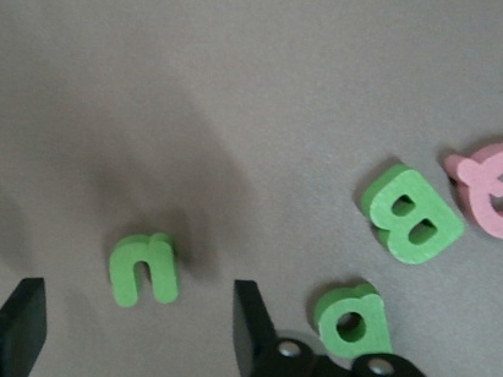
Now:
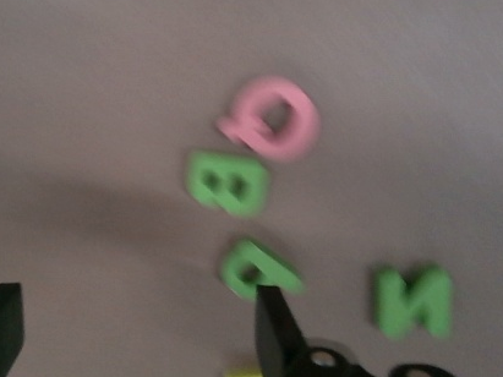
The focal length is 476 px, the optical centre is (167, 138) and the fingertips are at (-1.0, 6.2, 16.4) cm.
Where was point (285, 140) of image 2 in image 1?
out of view
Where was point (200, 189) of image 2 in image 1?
[379, 203]
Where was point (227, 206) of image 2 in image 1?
[394, 238]
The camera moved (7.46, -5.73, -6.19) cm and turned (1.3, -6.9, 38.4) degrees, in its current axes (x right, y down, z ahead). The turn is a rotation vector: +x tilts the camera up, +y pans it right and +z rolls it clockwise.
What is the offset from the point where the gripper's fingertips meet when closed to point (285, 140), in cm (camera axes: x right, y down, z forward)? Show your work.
In image 1: out of view, so can't triangulate
Depth ≈ 20.3 cm
Right of the camera = (x − centre x) × depth / focal length = (285 − 167) × 20.3 / 476 = 5.0 cm
Down from the camera = (y − centre y) × depth / focal length = (140 − 138) × 20.3 / 476 = 0.1 cm
From the fingertips = (right, down, depth) − fingertips = (5.0, 0.1, 20.3) − (-1.0, 6.2, 16.4) = (6.0, -6.1, 3.9) cm
Would the fingertips close on that exact spot? no
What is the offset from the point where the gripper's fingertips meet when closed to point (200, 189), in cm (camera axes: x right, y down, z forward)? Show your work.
In image 1: (379, 203)
Lens distortion: small
Corrected for the turn = (379, 203) rotated by (-1.3, 6.9, -38.4) degrees = (446, 43)
Disparity in x = 446 − 200 = 246 px
Pixels from centre = 446 − 167 = 279 px
Depth = (focal length × move right − pixels from centre × move ahead) / disparity = (476 × 7.46 − 279 × (-6.19)) / 246 = (3550.96 − (-1727.01)) / 246 = 5277.97 / 246 = 21.5 cm
Right of the camera = (x − centre x) × depth / focal length = (200 − 167) × 21.5 / 476 = 1.5 cm
Down from the camera = (y − centre y) × depth / focal length = (189 − 138) × 21.5 / 476 = 2.3 cm
From the fingertips = (right, down, depth) − fingertips = (1.5, 2.3, 21.5) − (-1.0, 6.2, 16.4) = (2.5, -3.9, 5.1) cm
Would the fingertips close on that exact spot? no
